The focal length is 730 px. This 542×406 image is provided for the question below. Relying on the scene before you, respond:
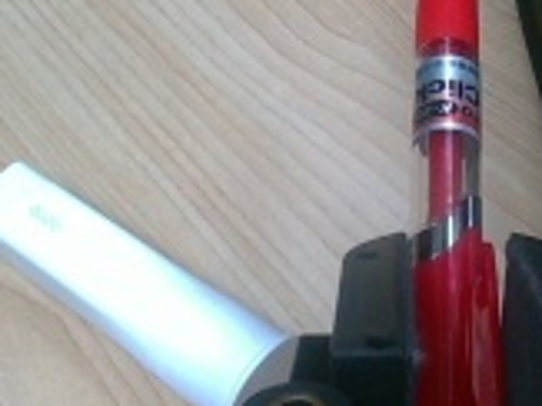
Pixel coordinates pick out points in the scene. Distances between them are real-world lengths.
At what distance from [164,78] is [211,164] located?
0.126 ft

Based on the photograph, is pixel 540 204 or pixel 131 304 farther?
pixel 540 204

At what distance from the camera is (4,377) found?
18.0 cm

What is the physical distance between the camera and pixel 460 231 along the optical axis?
0.116m

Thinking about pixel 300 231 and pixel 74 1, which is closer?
pixel 300 231

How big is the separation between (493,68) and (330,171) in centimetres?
6.5

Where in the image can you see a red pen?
(447, 68)

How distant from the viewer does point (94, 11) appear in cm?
25.6

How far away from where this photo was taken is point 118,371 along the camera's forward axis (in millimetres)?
178

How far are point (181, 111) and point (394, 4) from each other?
81 mm

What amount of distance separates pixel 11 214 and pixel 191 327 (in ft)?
0.186

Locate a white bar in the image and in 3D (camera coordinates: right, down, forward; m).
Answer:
(121, 294), at (-0.032, 0.021, 0.167)

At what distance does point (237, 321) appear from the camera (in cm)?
15.6

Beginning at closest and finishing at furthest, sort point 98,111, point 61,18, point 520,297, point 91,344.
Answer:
1. point 520,297
2. point 91,344
3. point 98,111
4. point 61,18

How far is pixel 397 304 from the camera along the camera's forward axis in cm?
8.6

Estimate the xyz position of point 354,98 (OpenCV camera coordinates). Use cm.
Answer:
(2.6, -3.2, 22.2)

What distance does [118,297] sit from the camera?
167mm

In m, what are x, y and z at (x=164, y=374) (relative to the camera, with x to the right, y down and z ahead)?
(-0.022, 0.037, 0.159)

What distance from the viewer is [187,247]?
7.73 inches
